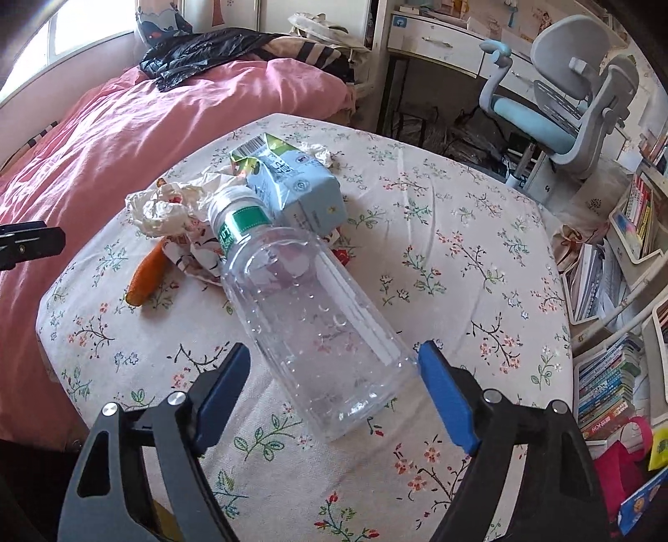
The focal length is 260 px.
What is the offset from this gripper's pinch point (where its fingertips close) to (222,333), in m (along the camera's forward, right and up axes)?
(0.025, -0.074, 0.002)

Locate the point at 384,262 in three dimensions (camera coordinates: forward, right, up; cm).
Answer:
(20.5, 4.1, 1.4)

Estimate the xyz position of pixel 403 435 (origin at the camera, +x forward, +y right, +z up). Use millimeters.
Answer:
(126, 40, -90)

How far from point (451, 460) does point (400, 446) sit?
0.118ft

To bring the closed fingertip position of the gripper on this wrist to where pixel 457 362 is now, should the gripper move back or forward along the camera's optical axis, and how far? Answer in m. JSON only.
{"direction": "forward", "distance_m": 0.026}

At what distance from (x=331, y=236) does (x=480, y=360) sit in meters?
0.151

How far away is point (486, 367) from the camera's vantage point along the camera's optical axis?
15.3 centimetres

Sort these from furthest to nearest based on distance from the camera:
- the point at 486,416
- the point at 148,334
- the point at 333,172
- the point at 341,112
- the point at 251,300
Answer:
the point at 341,112, the point at 333,172, the point at 148,334, the point at 251,300, the point at 486,416

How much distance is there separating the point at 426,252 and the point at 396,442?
0.158 meters

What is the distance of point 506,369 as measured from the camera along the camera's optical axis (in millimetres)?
152

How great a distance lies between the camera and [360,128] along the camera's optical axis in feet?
3.404

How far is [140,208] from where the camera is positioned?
139 millimetres

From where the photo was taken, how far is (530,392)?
0.455 ft

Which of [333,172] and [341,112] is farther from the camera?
[341,112]

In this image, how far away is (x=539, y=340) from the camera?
0.168m

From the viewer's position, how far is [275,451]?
0.376ft

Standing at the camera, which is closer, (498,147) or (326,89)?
(326,89)

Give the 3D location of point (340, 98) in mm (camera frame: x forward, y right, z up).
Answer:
(547, 17, 473)

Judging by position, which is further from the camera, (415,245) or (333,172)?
(333,172)

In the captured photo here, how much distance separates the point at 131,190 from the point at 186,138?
4.60 inches

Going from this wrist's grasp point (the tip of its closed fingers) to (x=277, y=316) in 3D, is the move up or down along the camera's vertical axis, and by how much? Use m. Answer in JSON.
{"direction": "up", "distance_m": 0.021}

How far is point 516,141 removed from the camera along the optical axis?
43.18 inches

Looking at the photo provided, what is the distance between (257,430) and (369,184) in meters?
0.257

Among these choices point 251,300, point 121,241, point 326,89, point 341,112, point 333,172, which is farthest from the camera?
point 341,112

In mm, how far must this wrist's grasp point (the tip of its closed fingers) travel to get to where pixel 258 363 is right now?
52

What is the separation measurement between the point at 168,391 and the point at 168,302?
0.067 m

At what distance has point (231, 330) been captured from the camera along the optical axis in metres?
0.157
